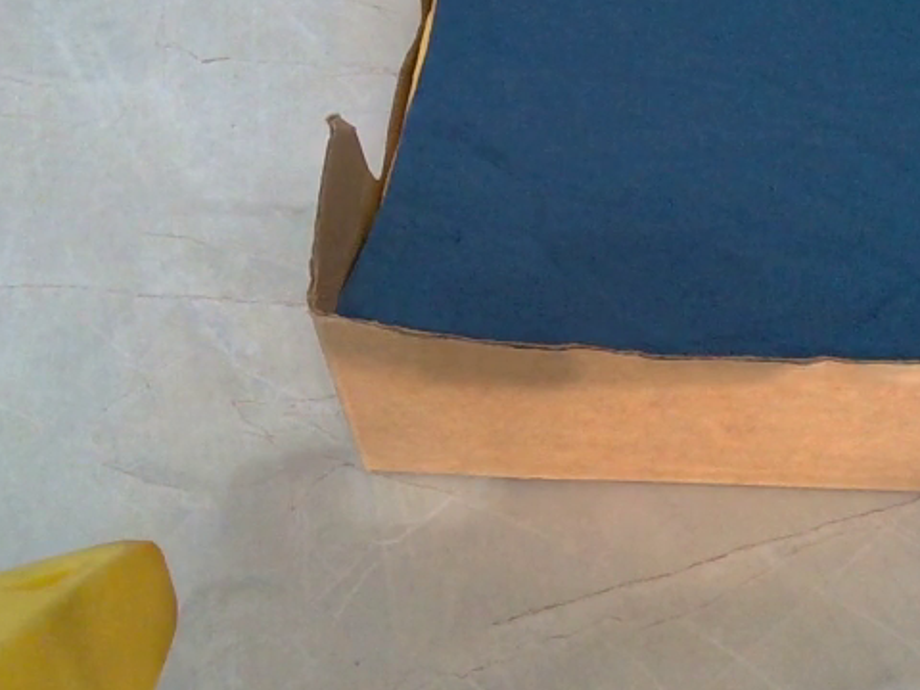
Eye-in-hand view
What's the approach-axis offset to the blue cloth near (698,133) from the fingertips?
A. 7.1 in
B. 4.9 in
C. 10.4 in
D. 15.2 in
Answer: B
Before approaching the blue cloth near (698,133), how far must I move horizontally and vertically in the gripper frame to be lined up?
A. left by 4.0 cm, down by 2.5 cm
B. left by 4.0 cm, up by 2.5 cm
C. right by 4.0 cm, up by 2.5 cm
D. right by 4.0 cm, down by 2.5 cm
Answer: C
